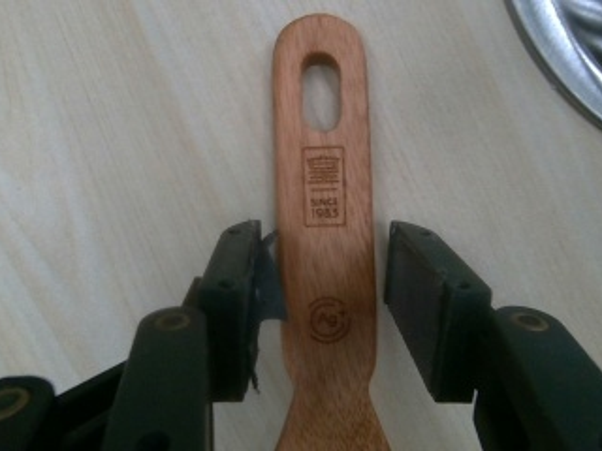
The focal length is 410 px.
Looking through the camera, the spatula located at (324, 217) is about 10.4cm away.
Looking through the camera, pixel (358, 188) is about 10.4cm away.
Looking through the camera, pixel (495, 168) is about 11.5cm away.
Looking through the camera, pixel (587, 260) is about 11.6cm away.
